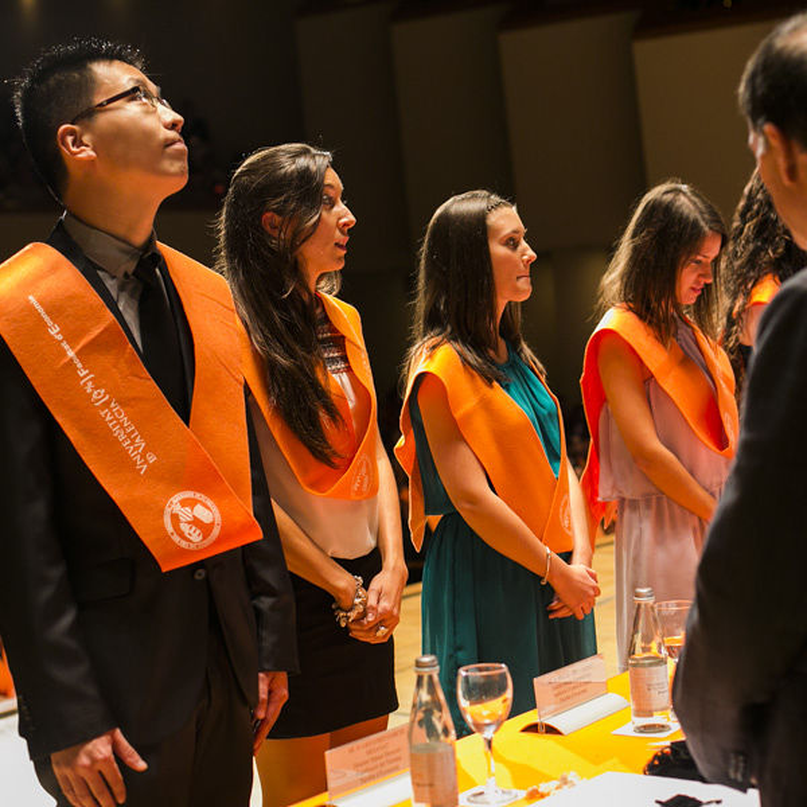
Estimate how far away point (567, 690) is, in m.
1.87
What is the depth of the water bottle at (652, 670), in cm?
178.1
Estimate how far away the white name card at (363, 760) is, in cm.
156.2
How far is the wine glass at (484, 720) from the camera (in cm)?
149.5
